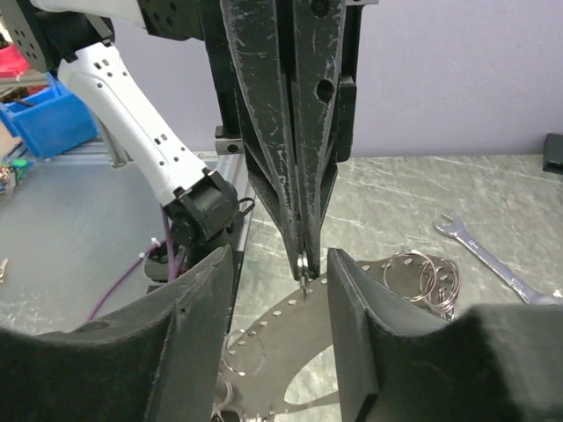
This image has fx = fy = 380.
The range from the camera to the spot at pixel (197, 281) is eleven centimetres.
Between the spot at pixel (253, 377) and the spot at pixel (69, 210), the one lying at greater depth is the spot at pixel (69, 210).
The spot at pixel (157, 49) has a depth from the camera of sixty-seven centimetres.
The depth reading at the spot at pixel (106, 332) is seven centimetres.
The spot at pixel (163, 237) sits sixty-three centimetres from the camera.
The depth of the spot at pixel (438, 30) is sixty-one centimetres.
